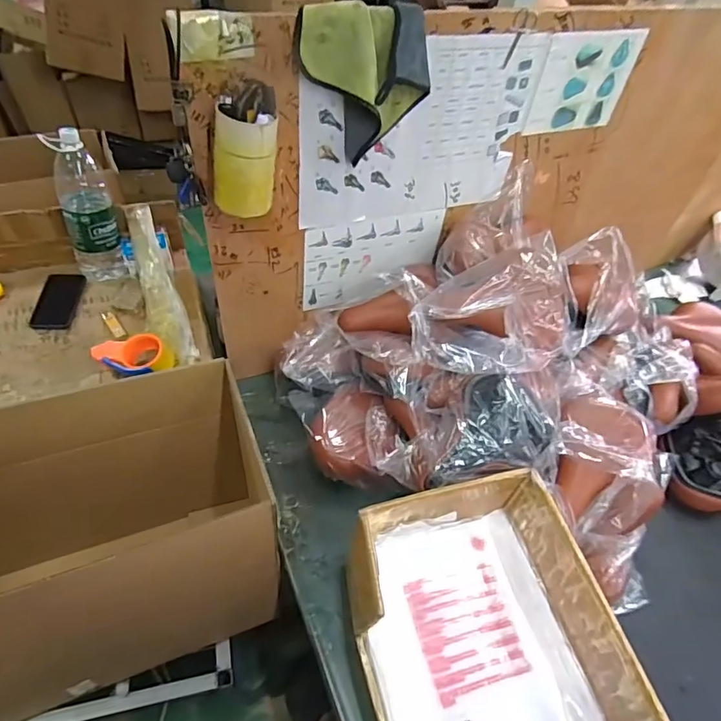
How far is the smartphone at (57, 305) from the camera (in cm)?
108.1
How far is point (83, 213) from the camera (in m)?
1.01
